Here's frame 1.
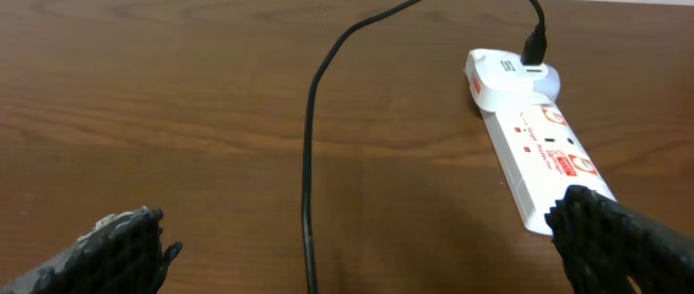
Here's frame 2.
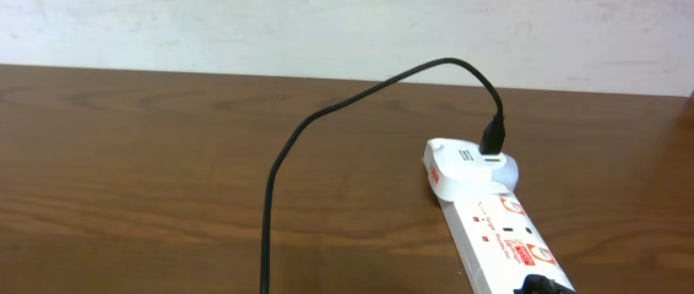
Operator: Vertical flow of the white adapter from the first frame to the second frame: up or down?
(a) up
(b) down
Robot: (b)
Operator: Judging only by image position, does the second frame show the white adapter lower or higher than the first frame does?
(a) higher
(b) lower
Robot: (b)
